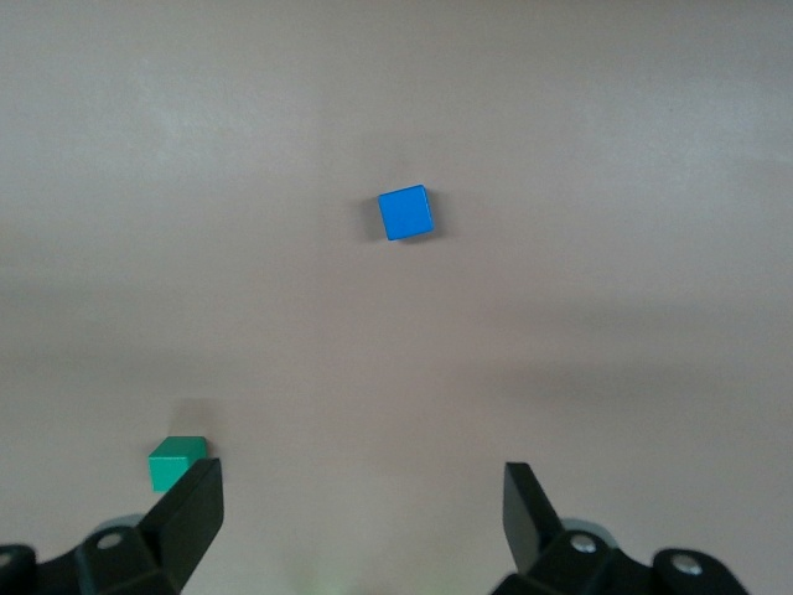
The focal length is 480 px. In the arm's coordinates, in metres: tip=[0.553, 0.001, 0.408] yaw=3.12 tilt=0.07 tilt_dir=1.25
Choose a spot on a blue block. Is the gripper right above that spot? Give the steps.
Blue block: at (405, 211)
Where the gripper would land: (394, 284)
Error right in the image ≈ 0.014 m
Error up in the image ≈ 0.086 m
Image right, in the arm's axes = (cos(yaw), sin(yaw)) = (cos(3.12), sin(3.12)) = (-1.000, 0.022)
Image up, in the arm's axes = (-sin(yaw), cos(yaw)) = (-0.022, -1.000)
Move = error right * image right + error up * image up = 0.014 * (-1.000, 0.022) + 0.086 * (-0.022, -1.000) = (-0.016, -0.086) m
Goal = tip + move = (0.553, 0.001) + (-0.016, -0.086) = (0.537, -0.085) m
Length of the move = sqrt((-0.016)^2 + (-0.086)^2) = 0.087 m
Lined up (within 0.02 m)? 0.087 >= 0.02, so no
